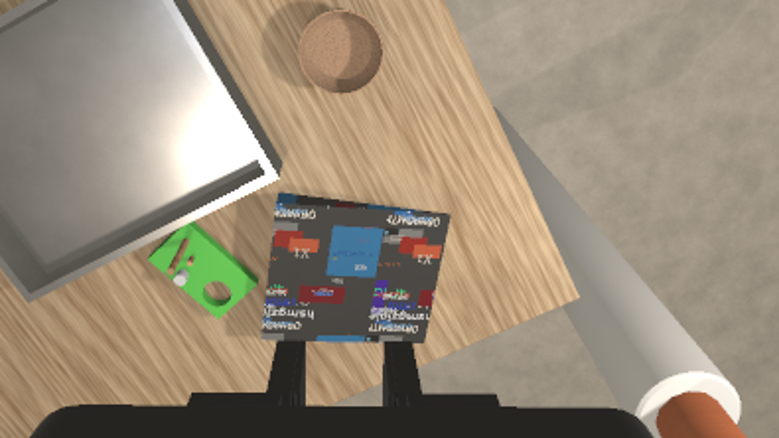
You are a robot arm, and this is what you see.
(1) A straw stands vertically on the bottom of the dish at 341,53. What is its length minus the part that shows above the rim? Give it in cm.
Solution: 1.7 centimeters.
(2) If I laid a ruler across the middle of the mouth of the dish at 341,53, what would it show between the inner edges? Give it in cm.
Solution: 5.7 centimeters.
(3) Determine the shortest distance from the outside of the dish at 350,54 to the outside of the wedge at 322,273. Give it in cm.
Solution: 8.7 centimeters.
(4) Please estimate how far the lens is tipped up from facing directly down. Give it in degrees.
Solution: 24 deg.
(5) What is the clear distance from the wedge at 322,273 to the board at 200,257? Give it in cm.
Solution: 0.8 centimeters.
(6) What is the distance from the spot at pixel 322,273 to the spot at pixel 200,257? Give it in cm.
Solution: 9.7 centimeters.
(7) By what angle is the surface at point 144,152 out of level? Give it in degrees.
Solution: 0 deg.
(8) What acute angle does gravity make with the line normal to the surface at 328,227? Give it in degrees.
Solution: 9 deg.
